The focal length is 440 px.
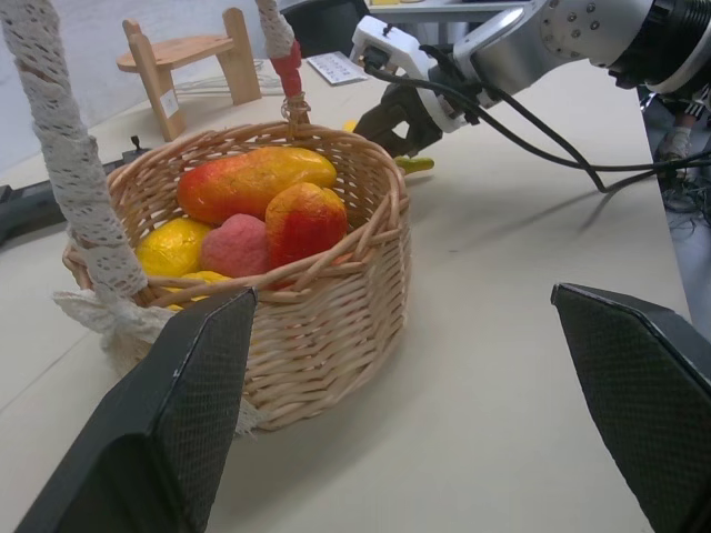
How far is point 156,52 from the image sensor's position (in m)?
0.66

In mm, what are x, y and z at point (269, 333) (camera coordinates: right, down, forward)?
(-39, 29, 197)

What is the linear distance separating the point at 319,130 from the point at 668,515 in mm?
301

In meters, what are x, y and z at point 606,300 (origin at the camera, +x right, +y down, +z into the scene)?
(0.048, 0.006, 0.083)

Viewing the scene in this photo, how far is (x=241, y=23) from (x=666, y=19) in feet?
1.93

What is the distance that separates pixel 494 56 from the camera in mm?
326

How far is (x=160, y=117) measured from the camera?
642 millimetres

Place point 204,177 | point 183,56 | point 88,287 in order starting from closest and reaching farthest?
point 88,287 → point 204,177 → point 183,56

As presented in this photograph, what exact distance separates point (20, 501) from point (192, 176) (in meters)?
0.22

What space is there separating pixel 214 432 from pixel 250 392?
0.469ft

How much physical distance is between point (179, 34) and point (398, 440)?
939 mm

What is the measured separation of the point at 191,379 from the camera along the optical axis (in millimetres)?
66

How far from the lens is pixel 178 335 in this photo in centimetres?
7.2

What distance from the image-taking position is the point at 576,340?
0.313 feet

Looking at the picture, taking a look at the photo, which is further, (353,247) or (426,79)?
(426,79)

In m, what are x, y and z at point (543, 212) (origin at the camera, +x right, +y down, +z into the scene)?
(0.168, -0.051, 0.390)

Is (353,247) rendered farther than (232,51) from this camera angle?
No

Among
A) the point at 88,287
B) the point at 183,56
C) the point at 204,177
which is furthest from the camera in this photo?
the point at 183,56

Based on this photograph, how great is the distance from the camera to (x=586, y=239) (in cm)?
35.6

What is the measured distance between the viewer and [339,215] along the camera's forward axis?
0.26 metres

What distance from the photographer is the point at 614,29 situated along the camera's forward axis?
29.4cm

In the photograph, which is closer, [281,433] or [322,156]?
[281,433]

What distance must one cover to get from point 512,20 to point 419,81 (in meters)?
0.08
